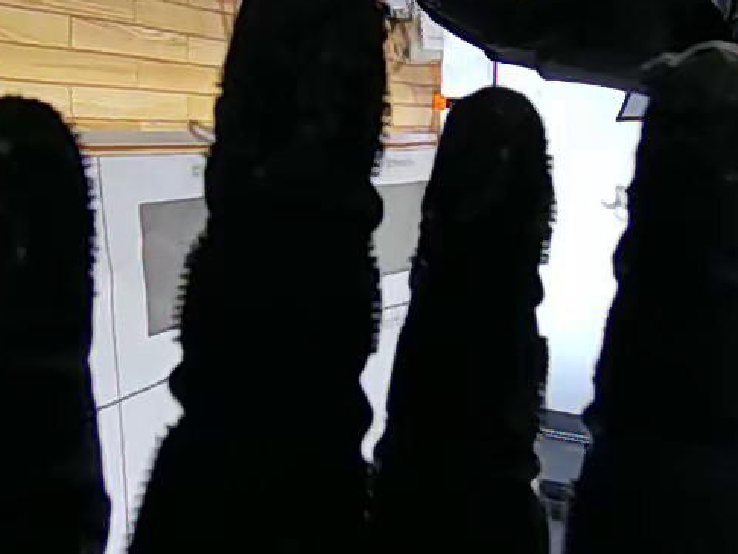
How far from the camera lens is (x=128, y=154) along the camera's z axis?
2.438 feet

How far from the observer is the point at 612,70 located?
38.5cm

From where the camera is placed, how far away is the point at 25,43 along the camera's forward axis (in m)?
0.63

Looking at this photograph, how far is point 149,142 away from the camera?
30.19 inches

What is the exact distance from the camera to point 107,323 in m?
0.73

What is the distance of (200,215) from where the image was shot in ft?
2.76

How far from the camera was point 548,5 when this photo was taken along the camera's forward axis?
37.9cm

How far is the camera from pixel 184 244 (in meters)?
0.82
